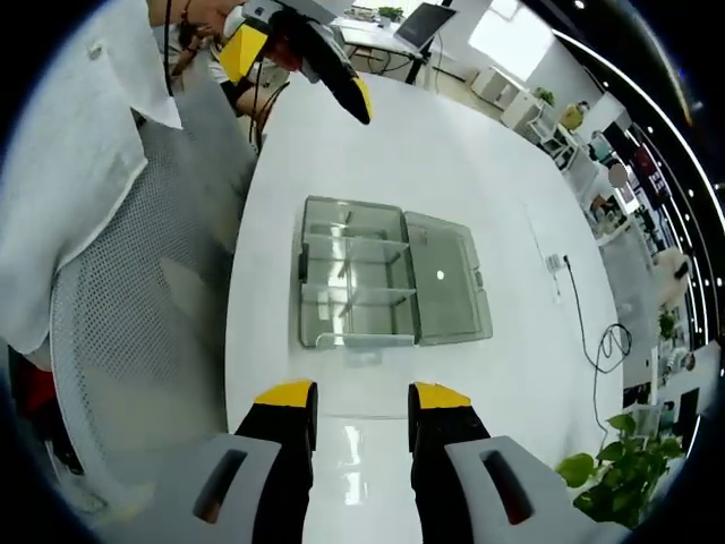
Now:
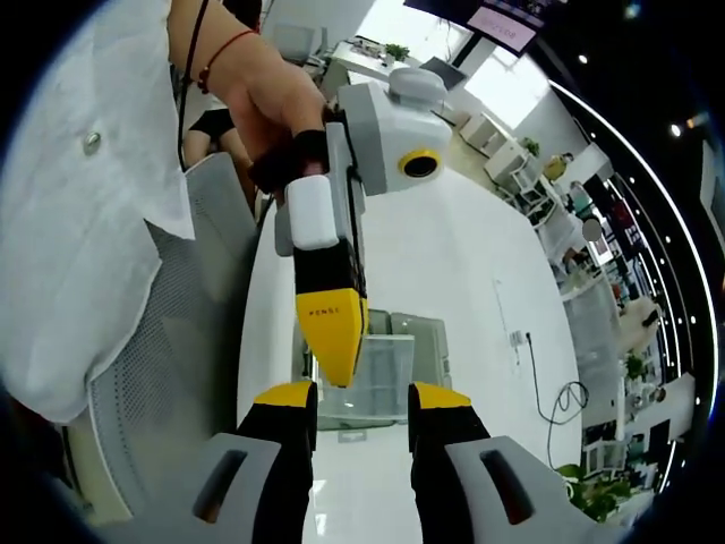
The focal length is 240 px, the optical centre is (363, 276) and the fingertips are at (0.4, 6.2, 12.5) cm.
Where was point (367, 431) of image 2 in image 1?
[382, 351]
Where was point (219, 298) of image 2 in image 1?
[217, 235]
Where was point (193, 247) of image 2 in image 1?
[182, 155]
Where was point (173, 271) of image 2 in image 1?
[161, 176]
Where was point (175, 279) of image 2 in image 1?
[163, 188]
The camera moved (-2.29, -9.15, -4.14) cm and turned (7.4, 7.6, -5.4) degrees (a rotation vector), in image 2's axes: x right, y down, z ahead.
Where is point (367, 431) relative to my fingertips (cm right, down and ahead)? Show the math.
Same point in image 1: (382, 351)
Lens distortion: too large to triangulate
Depth ≈ 28.8 cm
Right of the camera ≈ 0.5 cm
Down from the camera ≈ 21.8 cm
Offset = (right, down, depth) − fingertips = (0.5, 21.8, 28.8) − (0.4, 6.2, 12.5) = (0.1, 15.6, 16.3) cm
Between the fingers? no
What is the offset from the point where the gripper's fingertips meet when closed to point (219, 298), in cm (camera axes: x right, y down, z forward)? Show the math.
Same point in image 1: (217, 235)
Lens distortion: too large to triangulate
Depth ≈ 27.3 cm
Right of the camera ≈ -19.0 cm
Down from the camera ≈ 2.9 cm
Offset = (right, down, depth) − fingertips = (-19.0, 2.9, 27.3) − (0.4, 6.2, 12.5) = (-19.4, -3.3, 14.8) cm
Between the fingers? no
